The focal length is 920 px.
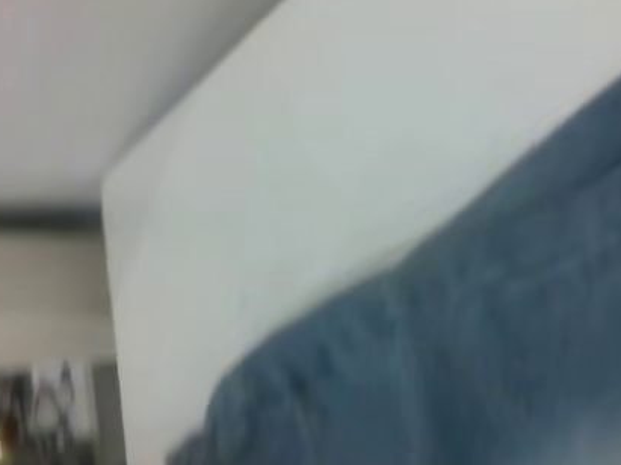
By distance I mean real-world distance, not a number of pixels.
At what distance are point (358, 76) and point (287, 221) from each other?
0.11 metres

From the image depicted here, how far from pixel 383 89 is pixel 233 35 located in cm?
21.0

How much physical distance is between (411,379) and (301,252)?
0.15 metres

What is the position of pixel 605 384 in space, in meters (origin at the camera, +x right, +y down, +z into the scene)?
(0.090, 0.047, 0.278)

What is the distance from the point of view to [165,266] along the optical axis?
2.368 ft

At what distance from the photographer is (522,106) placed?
1.073ft

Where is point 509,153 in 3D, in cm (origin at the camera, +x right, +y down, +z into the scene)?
(7.2, -2.9, 33.4)

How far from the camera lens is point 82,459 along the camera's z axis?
62.67 inches

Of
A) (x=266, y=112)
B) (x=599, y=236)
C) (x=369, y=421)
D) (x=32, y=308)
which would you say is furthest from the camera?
(x=32, y=308)

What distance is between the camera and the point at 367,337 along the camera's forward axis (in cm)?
39.2

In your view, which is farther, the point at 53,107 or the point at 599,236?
the point at 53,107

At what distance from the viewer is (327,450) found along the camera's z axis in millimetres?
424

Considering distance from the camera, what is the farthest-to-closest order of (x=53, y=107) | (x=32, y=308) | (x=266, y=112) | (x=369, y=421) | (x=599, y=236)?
(x=32, y=308) > (x=53, y=107) > (x=266, y=112) > (x=369, y=421) > (x=599, y=236)

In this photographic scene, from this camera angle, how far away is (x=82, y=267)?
950mm

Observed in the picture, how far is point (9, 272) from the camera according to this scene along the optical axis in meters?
0.91

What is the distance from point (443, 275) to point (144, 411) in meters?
0.52

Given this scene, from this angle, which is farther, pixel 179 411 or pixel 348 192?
pixel 179 411

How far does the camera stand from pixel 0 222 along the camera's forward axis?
0.97 meters

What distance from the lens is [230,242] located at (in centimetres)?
59.3

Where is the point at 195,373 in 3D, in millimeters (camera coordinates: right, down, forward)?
(-84, 104, 671)

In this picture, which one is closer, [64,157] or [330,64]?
[330,64]

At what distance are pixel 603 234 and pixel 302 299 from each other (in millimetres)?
247

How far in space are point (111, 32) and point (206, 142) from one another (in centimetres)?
9.2
